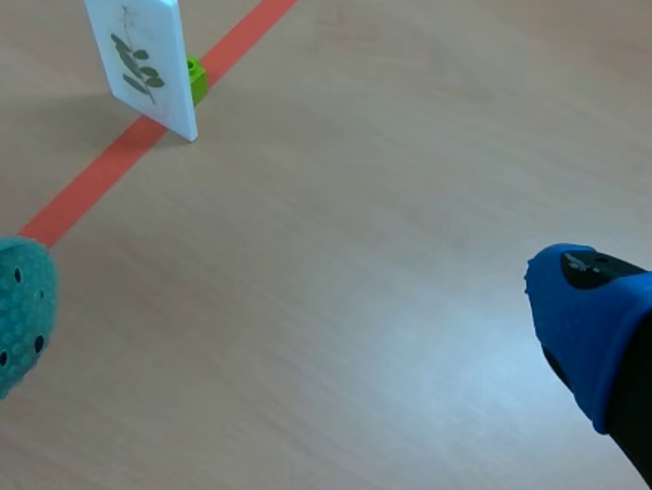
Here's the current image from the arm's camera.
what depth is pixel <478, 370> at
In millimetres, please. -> Around 308 millimetres.
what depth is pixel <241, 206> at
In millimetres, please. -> Around 341 millimetres.
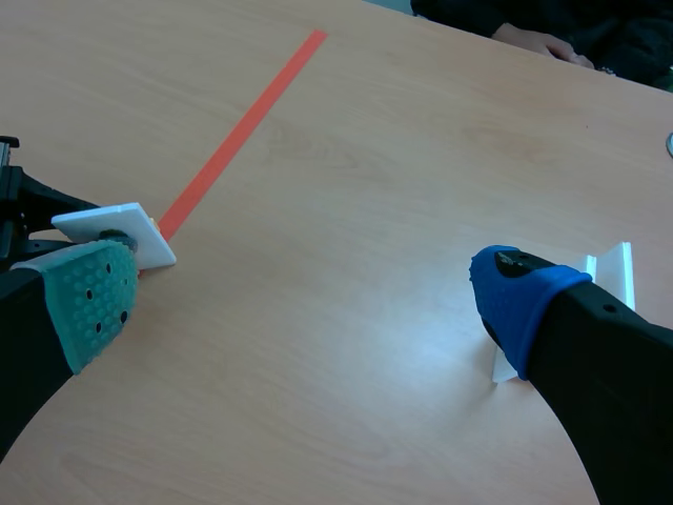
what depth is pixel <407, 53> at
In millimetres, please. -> Around 533 millimetres.
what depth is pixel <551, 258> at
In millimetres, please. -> Around 394 millimetres.
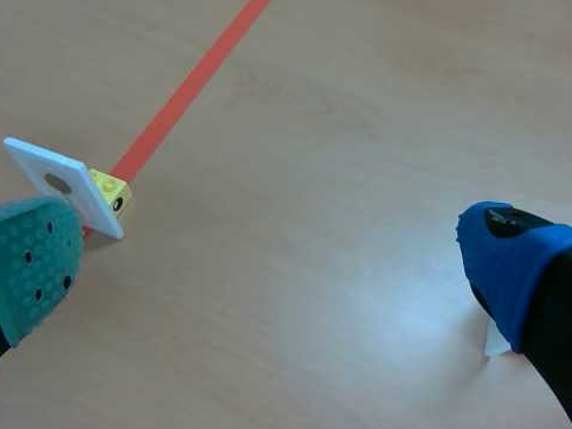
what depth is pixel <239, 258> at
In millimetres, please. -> Around 358 millimetres.
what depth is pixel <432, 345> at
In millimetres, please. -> Around 329 millimetres.
